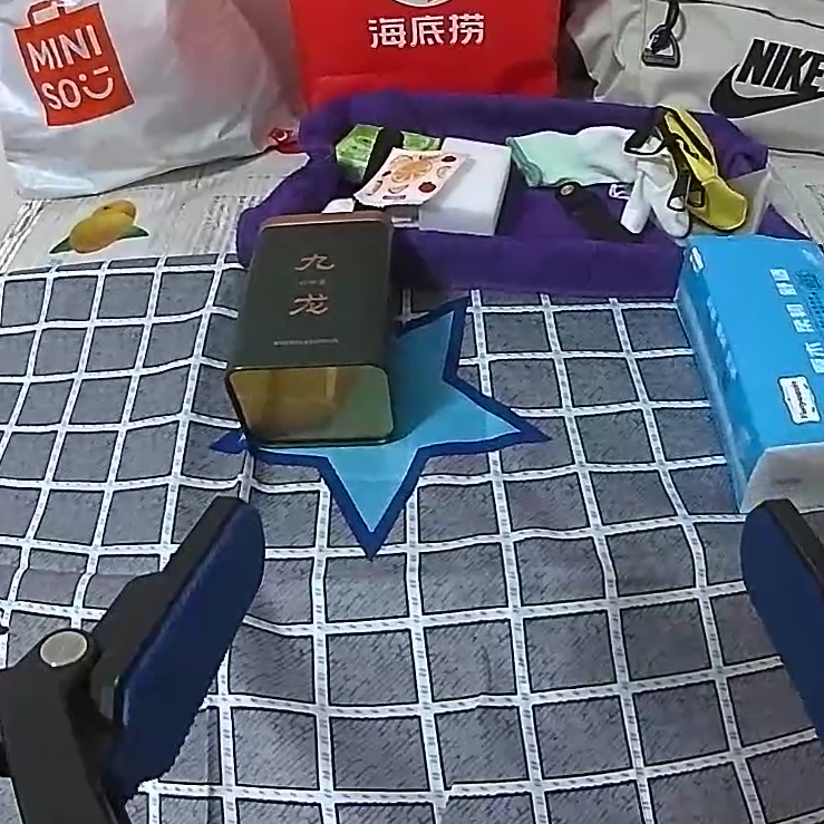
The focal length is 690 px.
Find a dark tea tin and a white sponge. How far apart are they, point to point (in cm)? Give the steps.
Dark tea tin: at (314, 333), depth ≈ 31.7 cm
White sponge: at (465, 183), depth ≈ 45.8 cm
Offset across the image ≈ 11.8 cm
Depth offset = 45.8 − 31.7 = 14.1 cm
Straight-line distance = √(offset across the image² + depth offset²) = √(11.8² + 14.1²) = 18.4 cm
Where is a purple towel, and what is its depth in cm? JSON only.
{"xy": [493, 243], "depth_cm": 41.1}
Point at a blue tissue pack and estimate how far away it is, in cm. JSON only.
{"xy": [788, 367], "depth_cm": 31.4}
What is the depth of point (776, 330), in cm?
33.2
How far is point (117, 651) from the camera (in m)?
0.067
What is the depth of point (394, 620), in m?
0.274
